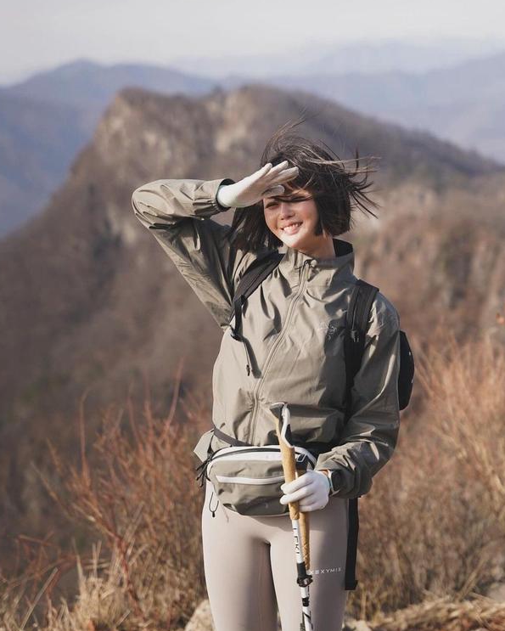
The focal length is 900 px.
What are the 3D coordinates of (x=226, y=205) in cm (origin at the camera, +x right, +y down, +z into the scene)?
(-7, -30, 244)

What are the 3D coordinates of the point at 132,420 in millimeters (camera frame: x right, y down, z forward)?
(-596, 524, 4488)

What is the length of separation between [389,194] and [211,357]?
952 inches

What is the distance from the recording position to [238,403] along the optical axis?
2377mm

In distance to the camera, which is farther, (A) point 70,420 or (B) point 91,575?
(A) point 70,420

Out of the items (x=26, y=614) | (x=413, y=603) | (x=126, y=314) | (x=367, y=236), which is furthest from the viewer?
(x=126, y=314)

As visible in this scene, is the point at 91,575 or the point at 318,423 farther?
the point at 91,575

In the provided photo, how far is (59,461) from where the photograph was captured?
4.84m

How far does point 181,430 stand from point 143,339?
196 feet

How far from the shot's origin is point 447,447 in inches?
243

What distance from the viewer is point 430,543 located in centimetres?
551

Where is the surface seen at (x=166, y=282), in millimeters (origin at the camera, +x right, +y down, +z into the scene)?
(-6815, -2631, 71777)

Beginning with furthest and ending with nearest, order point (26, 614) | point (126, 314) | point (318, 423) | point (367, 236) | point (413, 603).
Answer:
point (126, 314) > point (367, 236) > point (413, 603) > point (26, 614) > point (318, 423)

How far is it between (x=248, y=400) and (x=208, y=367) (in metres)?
43.0

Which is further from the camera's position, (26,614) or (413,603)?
(413,603)

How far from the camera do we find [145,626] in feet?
13.7

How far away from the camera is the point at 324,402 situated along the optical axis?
233cm

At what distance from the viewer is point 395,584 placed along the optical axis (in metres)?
4.96

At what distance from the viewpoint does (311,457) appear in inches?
90.5

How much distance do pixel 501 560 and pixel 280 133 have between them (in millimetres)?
4260

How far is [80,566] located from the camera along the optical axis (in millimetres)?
4346

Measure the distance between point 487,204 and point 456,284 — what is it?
32.0 feet

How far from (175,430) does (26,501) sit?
38.4m
